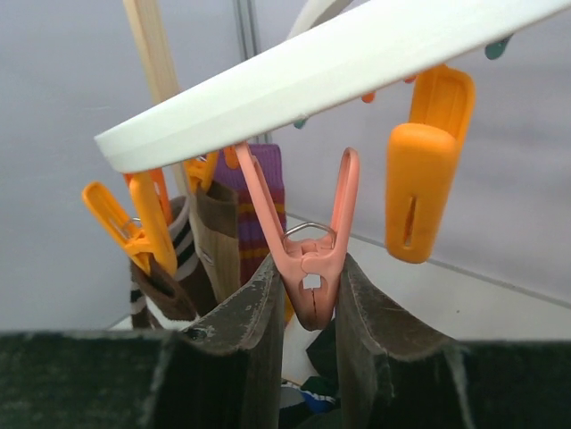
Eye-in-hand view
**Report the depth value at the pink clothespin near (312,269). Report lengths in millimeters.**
Looks like 119 mm.

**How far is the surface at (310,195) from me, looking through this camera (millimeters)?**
Around 897 mm.

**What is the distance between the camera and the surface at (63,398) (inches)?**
About 1.3 in.

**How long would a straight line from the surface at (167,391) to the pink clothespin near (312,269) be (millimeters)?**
Around 84 mm, point to point.

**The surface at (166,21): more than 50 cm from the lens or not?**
yep

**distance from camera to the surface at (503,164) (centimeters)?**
58.6 cm or so.

